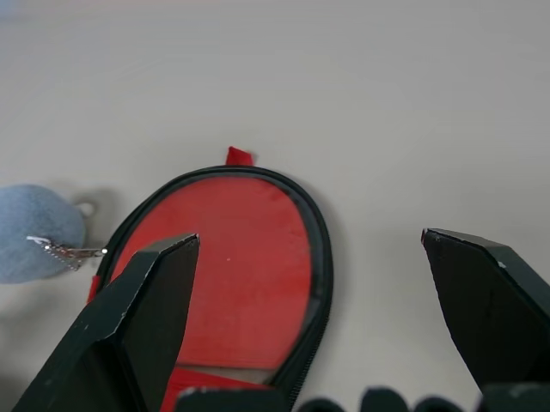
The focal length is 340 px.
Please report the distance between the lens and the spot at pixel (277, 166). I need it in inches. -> approx. 10.9in
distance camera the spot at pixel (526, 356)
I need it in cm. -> approx. 6.2cm
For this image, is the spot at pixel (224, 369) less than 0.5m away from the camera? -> yes
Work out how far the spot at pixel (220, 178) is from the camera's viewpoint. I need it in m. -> approx. 0.275m
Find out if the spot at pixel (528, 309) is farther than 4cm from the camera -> yes
